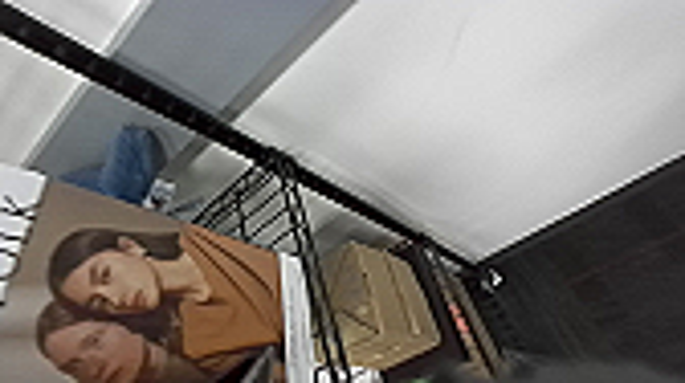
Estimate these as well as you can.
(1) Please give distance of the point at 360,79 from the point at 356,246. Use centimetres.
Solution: Around 30.0 cm
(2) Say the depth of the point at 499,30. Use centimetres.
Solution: Around 48.0 cm
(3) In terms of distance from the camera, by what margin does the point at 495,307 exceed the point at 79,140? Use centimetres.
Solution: Around 75.7 cm
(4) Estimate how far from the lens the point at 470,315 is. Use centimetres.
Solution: Around 86.7 cm
